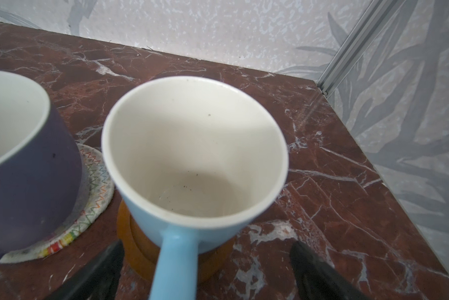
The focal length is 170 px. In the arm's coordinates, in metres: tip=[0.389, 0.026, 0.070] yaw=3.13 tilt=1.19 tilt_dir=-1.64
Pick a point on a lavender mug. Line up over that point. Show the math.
Lavender mug: pixel (29, 181)
Going straight down, the gripper lands at: (202, 248)
Gap right in the picture: about -0.093 m
Gap up in the picture: about 0.025 m
Picture right, in the arm's axes = (cos(yaw), sin(yaw)) = (cos(3.13), sin(3.13)) = (-1.000, 0.012)
Picture up, in the arm's axes = (-sin(yaw), cos(yaw)) = (-0.012, -1.000)
Move = gap right * picture right + gap up * picture up = -0.093 * (-1.000, 0.012) + 0.025 * (-0.012, -1.000) = (0.093, -0.026) m
New position = tip + move = (0.389, 0.026) + (0.093, -0.026) = (0.482, 0.000) m
Distance to move = sqrt(0.093^2 + (-0.026)^2) = 0.097 m
Lined up already (within 0.02 m)? 0.097 >= 0.02, so no
